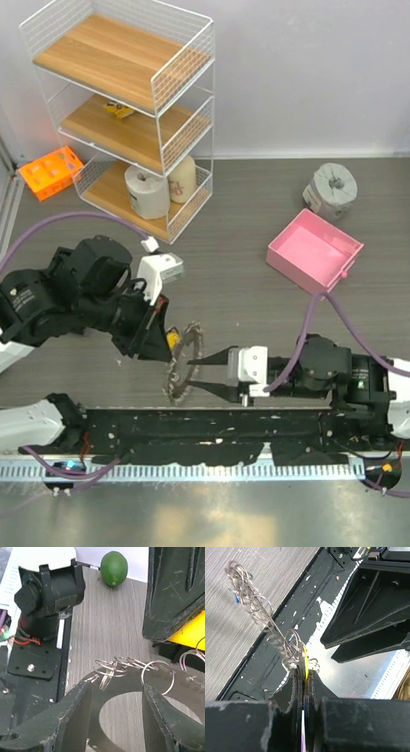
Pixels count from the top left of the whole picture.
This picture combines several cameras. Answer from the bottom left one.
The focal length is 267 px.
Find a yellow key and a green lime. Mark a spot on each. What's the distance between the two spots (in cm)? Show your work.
Yellow key: at (203, 628), depth ≈ 14.9 cm
Green lime: at (114, 568), depth ≈ 58.5 cm
Gap across the image ≈ 19.0 cm
Depth gap = 58.5 − 14.9 = 43.6 cm
Total distance = √(gap across the image² + depth gap²) = √(19.0² + 43.6²) = 47.6 cm
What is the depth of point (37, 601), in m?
0.354
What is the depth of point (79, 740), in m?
0.116
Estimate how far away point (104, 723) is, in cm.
41.2
